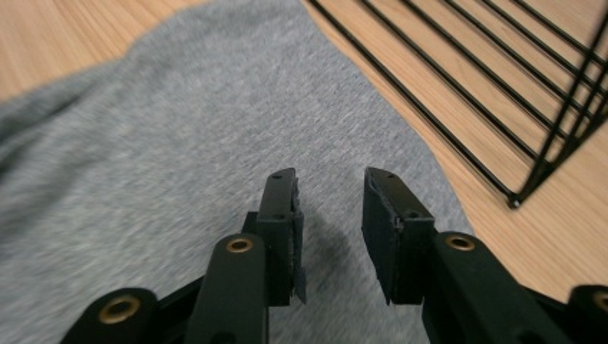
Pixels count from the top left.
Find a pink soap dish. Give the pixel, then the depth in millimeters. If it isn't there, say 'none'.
none

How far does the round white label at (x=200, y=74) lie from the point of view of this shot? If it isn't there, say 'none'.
none

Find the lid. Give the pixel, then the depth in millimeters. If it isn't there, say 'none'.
none

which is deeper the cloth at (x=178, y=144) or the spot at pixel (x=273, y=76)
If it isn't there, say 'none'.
The spot at pixel (x=273, y=76).

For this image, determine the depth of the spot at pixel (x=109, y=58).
Around 151 millimetres.

